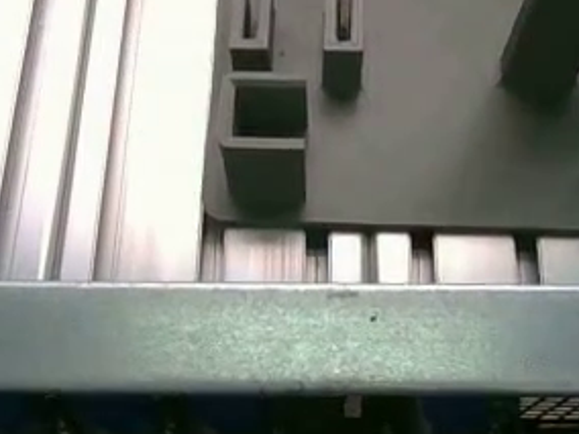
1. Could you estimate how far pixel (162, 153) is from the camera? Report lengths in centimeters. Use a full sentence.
Pixel (162, 153) has a depth from the camera of 32.3 cm.
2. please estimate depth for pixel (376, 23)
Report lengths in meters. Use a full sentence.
The distance from the camera to pixel (376, 23) is 0.342 m.
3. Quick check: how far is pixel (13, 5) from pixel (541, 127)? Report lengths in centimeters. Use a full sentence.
The distance from pixel (13, 5) to pixel (541, 127) is 23.1 cm.
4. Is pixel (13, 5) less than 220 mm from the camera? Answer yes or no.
no
